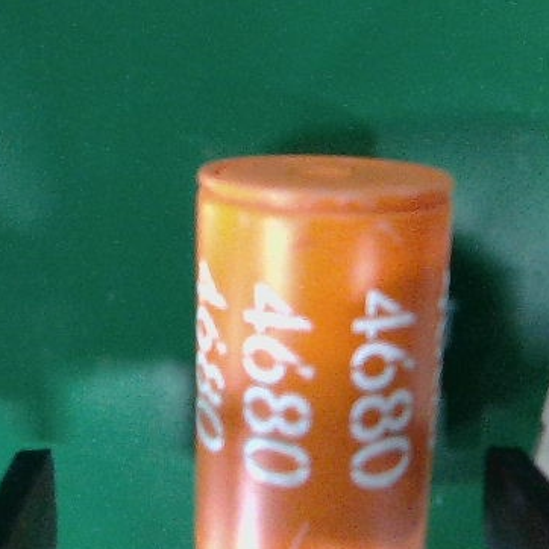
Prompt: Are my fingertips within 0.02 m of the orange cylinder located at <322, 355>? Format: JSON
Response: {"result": false}

